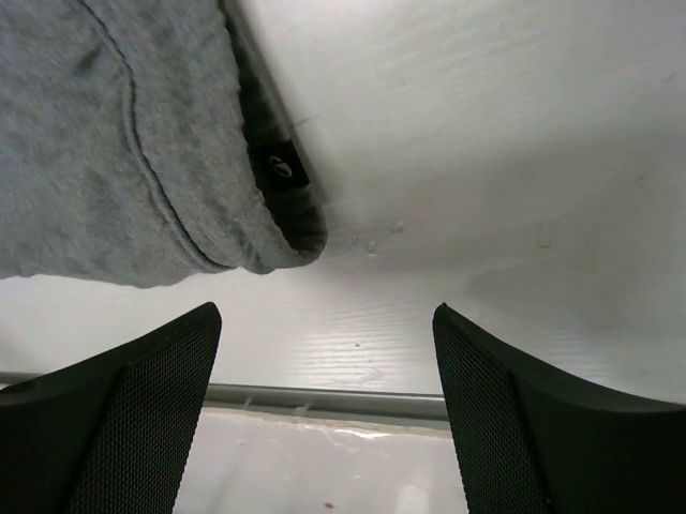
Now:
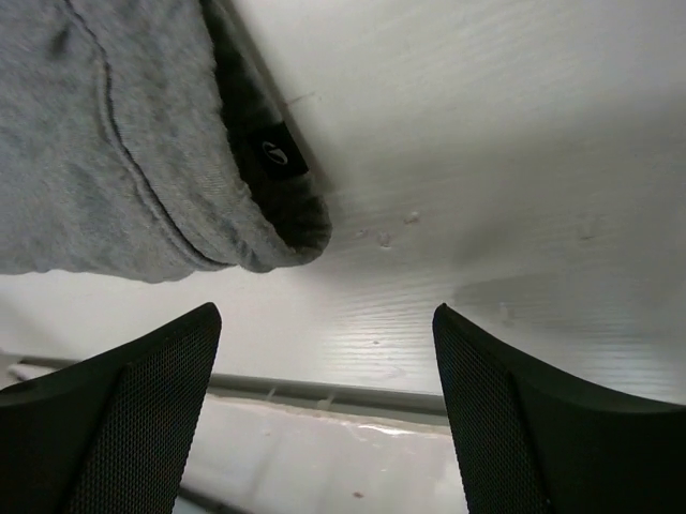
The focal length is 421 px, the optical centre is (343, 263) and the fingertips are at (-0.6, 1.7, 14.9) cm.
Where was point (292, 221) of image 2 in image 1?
[291, 227]
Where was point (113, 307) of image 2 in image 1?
[92, 316]
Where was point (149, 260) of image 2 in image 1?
[152, 262]
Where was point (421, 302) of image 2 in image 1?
[402, 305]
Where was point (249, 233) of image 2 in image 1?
[259, 235]
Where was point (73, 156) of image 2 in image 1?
[93, 162]
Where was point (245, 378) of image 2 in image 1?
[223, 386]
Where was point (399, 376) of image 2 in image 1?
[377, 378]
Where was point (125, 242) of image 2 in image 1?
[128, 245]
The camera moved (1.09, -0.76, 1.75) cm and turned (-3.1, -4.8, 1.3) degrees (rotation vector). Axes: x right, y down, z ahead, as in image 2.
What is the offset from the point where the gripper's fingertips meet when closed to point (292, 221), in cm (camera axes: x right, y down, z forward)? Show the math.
In image 1: (291, 227)
Lens distortion: small
With the camera's turn undone = (291, 227) rotated by (3.1, 4.8, -1.3) degrees = (325, 205)
Shift in x = 325 - 292 = 33 px
Pixels from centre = 325 - 343 = -18 px
Depth = (focal length · move right - pixels from centre · move ahead) / shift = (421 · 1.09 - (-18) · 1.75) / 33 = (458.89 - (-31.5)) / 33 = 490.39 / 33 = 14.9 cm
Right of the camera = (x - centre x) · depth / focal length = (292 - 343) · 14.9 / 421 = -1.8 cm
Down from the camera = (y - centre y) · depth / focal length = (221 - 263) · 14.9 / 421 = -1.5 cm
From the fingertips = (right, down, depth) - fingertips = (-1.8, -1.5, 14.9) - (-0.6, 1.7, 14.9) = (-1.2, -3.2, 0.0) cm
Would closing now pinch that exact spot? no
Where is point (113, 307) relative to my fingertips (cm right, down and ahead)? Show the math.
In image 1: (92, 316)
Lens distortion: small
With the camera's turn undone = (92, 316) rotated by (3.1, 4.8, -1.3) degrees = (140, 296)
Shift in x = 140 - 113 = 27 px
Pixels from centre = 140 - 343 = -203 px
Depth = (focal length · move right - pixels from centre · move ahead) / shift = (421 · 1.09 - (-203) · 1.75) / 27 = (458.89 - (-355.25)) / 27 = 814.14 / 27 = 30.2 cm
Right of the camera ≈ -16.7 cm
Down from the camera ≈ 3.2 cm
From the fingertips = (right, down, depth) - fingertips = (-16.7, 3.2, 30.2) - (-0.6, 1.7, 14.9) = (-16.1, 1.5, 15.3) cm
Would closing now pinch that exact spot? no
